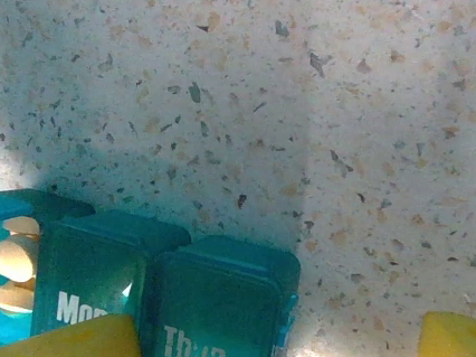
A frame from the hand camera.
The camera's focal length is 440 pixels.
- For a student exercise: find the displacement, in the gripper frame, from the fingertips to the pill box near 210,302. Answer in centimeters.
= 1.4 to the left / 0.7 up / 0.2 forward
